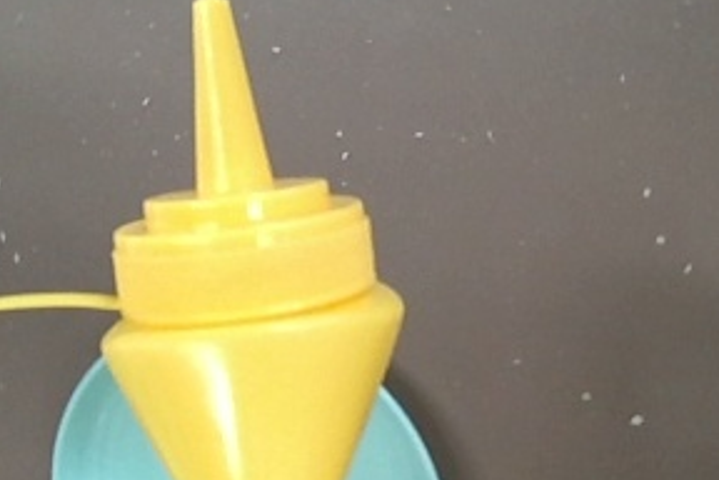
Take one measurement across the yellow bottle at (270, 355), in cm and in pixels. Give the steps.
Physical size ≈ 4.0 cm
Opposite edges: (120, 306), (376, 391)
Apparent size = √((376 − 120)² + (391 − 306)²) = 270 px
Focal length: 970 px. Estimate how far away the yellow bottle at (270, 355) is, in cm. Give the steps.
Distance from the camera = focal length × physical size / apparent size = 970 × 4.0 / 270 = 14.4 cm
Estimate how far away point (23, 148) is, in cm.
47.0
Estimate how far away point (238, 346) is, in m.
0.137
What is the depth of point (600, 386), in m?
0.409
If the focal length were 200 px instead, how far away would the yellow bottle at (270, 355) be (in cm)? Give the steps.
Distance from the camera = focal length × physical size / apparent size = 200 × 4.0 / 270 = 3.0 cm
